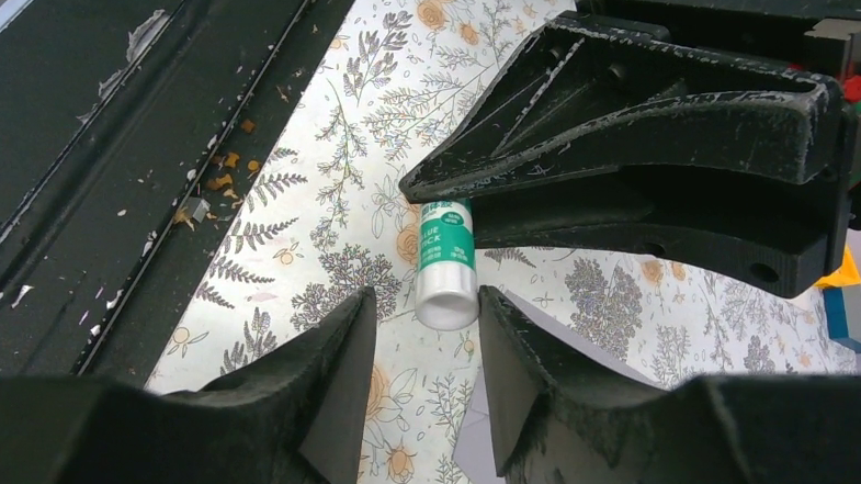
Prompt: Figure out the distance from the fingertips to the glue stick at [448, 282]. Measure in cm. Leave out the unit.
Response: 1.2

